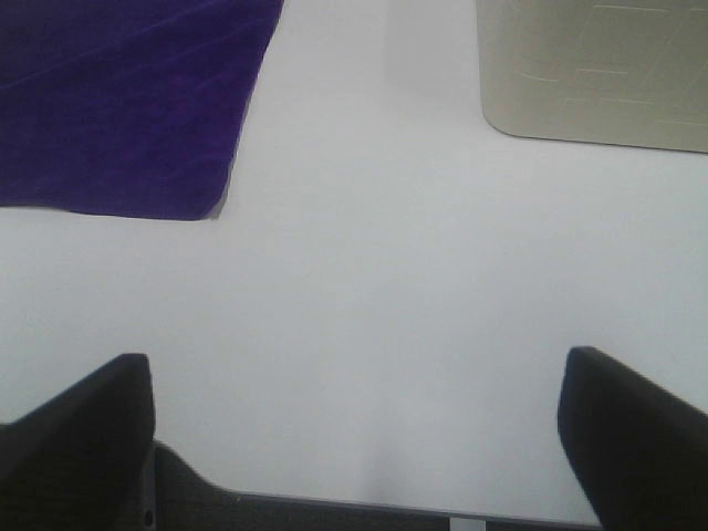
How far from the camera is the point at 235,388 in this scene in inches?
13.80

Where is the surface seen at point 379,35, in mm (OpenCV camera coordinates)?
(25, -205, 542)

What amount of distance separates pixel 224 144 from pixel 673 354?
36.6 centimetres

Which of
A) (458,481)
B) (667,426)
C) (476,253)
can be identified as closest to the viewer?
(667,426)

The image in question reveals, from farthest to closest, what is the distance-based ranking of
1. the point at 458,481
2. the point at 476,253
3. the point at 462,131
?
the point at 462,131, the point at 476,253, the point at 458,481

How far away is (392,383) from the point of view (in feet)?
1.164

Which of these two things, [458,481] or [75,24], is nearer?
[458,481]

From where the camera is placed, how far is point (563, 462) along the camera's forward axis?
33.2 centimetres

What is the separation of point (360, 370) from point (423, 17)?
37.6cm

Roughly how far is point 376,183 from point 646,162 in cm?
22.6

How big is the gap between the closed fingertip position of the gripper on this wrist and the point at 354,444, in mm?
231

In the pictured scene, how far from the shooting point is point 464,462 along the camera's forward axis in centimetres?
33.0

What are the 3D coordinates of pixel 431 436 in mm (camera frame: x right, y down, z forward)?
(47, 115, 338)

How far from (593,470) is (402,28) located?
51.2 cm

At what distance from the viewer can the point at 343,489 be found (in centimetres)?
32.1

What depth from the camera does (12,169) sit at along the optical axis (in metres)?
0.441

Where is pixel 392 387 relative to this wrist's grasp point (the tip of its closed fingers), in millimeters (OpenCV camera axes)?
(24, 59, 233)

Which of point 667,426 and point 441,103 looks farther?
point 441,103

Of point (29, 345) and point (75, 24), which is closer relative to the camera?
point (29, 345)

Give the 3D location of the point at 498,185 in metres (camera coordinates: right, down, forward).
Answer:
(0.116, -0.049, 0.445)

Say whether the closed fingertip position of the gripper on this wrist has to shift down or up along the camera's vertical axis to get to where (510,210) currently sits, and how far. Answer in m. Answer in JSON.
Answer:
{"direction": "up", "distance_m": 0.059}

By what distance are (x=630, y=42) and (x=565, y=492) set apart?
29.1 cm

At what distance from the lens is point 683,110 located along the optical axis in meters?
0.424

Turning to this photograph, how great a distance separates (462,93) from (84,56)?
34.0 centimetres

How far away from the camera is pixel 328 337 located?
37.0 centimetres

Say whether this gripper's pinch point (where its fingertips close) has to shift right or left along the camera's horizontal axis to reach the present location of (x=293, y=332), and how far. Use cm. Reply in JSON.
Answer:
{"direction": "left", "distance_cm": 4.1}

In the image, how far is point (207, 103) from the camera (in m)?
0.482
